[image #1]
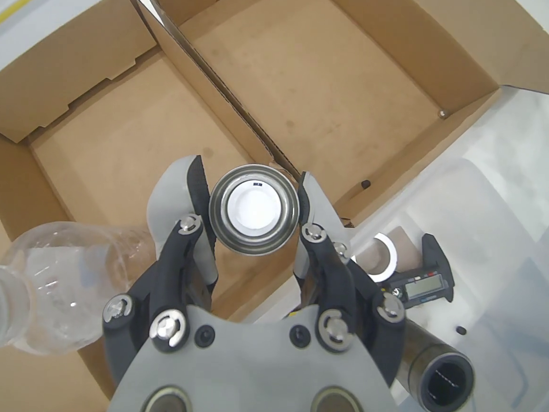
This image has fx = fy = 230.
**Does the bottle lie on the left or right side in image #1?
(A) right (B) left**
B

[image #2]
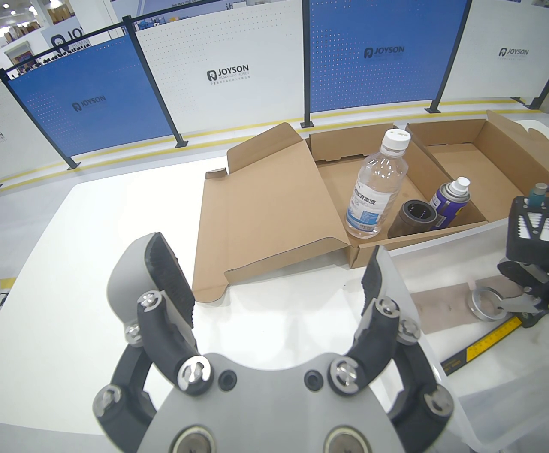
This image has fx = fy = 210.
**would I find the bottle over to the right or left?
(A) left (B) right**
B

